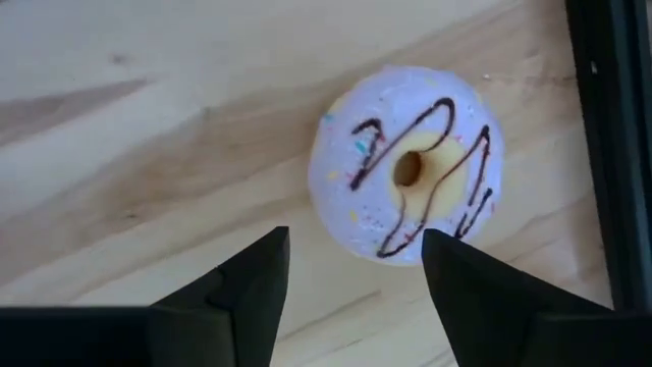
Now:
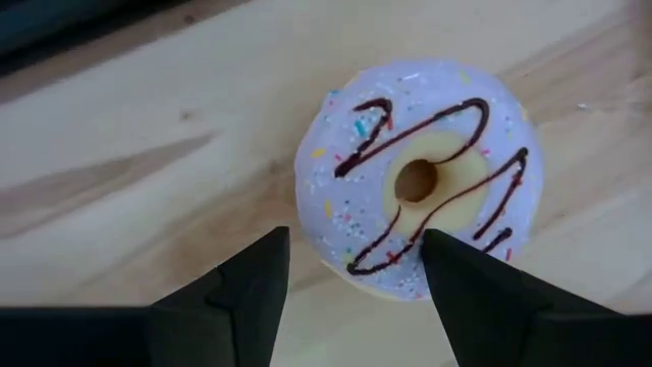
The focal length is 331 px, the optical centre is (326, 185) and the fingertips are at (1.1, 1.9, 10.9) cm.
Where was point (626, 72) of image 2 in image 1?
[521, 50]
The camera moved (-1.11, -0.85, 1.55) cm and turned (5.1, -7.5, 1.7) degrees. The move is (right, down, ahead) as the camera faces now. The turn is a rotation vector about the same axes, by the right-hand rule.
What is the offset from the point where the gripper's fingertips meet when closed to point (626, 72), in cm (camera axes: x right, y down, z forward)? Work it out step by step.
Match in image 1: (521, 50)
Lens distortion: small
Without the rotation = (521, 50) rotated by (-5.1, 7.5, -1.7) degrees = (572, 66)
Parallax in x = 572 - 626 = -54 px
Pixels from centre = 572 - 326 = 246 px
Depth = (focal length * move right - pixels from centre * move ahead) / parallax = (331 * (-1.11) - 246 * 1.55) / (-54) = (-367.41 - 381.3) / (-54) = -748.71 / (-54) = 13.9 cm
Right of the camera = (x - centre x) * depth / focal length = (626 - 326) * 13.9 / 331 = 12.6 cm
Down from the camera = (y - centre y) * depth / focal length = (72 - 185) * 13.9 / 331 = -4.7 cm
Offset = (right, down, depth) - fingertips = (12.6, -4.7, 13.9) - (1.1, 1.9, 10.9) = (11.5, -6.6, 3.0) cm
If I closed now, would that point be between the fingertips? no
